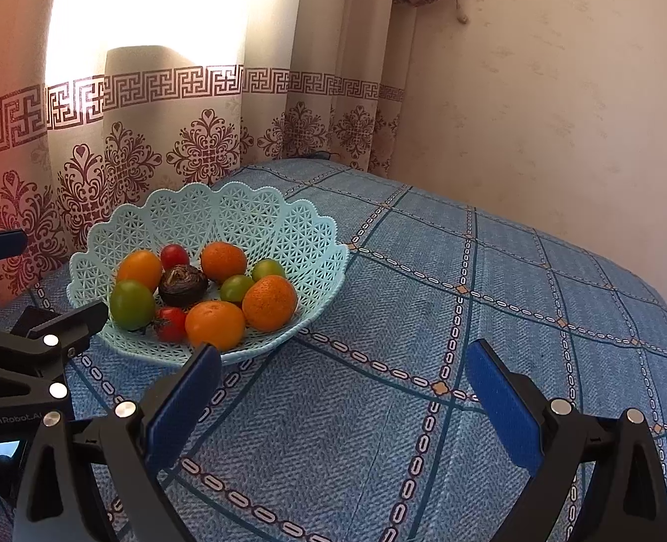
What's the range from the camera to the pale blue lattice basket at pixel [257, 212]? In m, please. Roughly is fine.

0.29 m.

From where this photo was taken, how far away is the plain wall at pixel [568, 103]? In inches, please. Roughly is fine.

28 in.

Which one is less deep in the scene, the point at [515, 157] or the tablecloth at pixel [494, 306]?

The tablecloth at pixel [494, 306].

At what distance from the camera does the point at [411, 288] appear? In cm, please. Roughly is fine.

29 cm.

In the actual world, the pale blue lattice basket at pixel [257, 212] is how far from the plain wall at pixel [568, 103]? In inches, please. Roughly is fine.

44 in.

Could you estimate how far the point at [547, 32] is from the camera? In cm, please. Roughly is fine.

61 cm.

